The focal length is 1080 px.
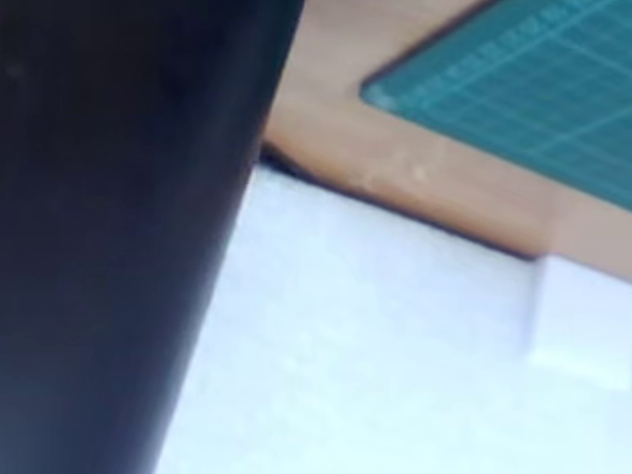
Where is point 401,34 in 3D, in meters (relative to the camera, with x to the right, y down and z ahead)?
(0.033, -0.082, 0.436)

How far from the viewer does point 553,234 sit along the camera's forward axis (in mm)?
621

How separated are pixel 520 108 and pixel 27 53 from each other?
0.313 metres

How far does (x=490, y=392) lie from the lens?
2.095 feet

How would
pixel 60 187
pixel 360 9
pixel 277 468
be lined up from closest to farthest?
pixel 60 187
pixel 360 9
pixel 277 468

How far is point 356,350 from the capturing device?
0.613 meters

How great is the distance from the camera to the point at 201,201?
20.8 cm

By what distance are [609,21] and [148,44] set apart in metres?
0.226

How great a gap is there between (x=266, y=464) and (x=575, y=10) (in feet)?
1.025

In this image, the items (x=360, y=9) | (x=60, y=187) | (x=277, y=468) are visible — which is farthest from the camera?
(x=277, y=468)

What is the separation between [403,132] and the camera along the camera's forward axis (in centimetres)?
53.3

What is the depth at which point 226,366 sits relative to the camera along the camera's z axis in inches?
23.08

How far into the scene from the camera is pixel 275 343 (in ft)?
1.960

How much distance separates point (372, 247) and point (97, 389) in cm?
44.4

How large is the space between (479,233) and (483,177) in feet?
0.307

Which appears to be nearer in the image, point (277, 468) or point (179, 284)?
point (179, 284)

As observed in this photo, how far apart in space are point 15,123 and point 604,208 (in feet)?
1.416

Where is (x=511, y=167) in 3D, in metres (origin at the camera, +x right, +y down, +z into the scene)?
(0.097, -0.035, 0.540)

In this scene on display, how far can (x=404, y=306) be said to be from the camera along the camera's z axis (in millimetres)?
629

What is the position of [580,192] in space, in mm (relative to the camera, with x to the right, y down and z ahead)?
(135, -23, 547)

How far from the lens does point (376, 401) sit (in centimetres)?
61.2
